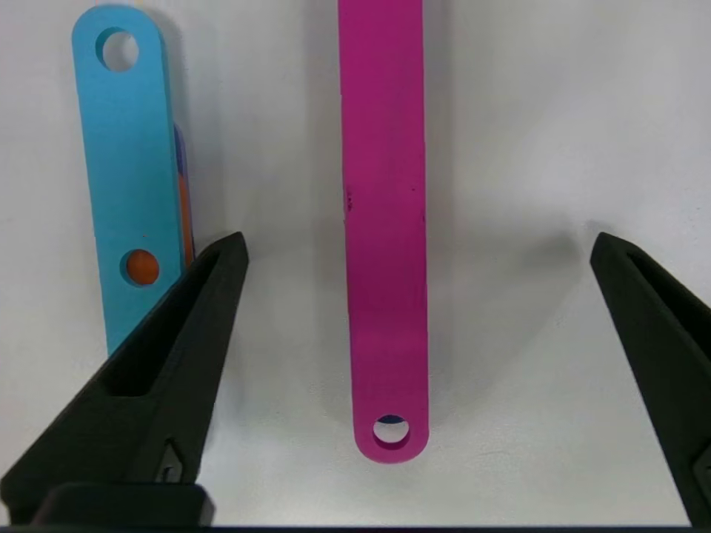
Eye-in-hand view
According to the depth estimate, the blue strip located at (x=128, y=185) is 12 cm from the camera.
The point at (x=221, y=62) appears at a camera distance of 12 cm.
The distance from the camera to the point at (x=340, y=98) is 12 cm.
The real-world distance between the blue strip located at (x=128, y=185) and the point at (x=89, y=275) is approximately 3 cm.
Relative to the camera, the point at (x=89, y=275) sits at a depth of 13 cm.
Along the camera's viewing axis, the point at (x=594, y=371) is 13 cm out.
